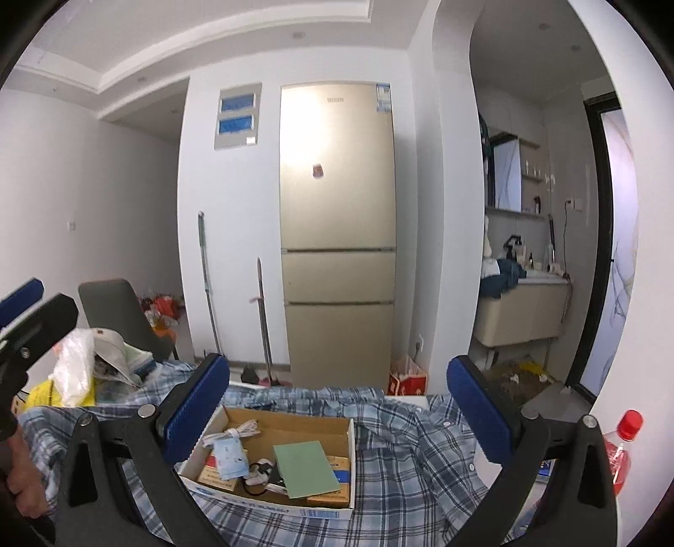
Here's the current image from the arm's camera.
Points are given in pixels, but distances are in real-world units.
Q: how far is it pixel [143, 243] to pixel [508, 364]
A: 4.09 metres
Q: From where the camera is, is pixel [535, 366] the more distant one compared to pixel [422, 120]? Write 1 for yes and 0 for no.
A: 1
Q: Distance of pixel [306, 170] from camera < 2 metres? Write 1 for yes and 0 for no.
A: 1
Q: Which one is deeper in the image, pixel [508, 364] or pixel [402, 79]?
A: Pixel [508, 364]
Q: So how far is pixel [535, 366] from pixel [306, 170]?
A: 2.25 metres
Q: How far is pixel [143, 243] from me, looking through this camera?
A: 2.54 metres
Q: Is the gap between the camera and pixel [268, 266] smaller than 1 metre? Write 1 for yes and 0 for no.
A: 0
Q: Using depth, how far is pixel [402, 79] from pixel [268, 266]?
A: 1.64 metres
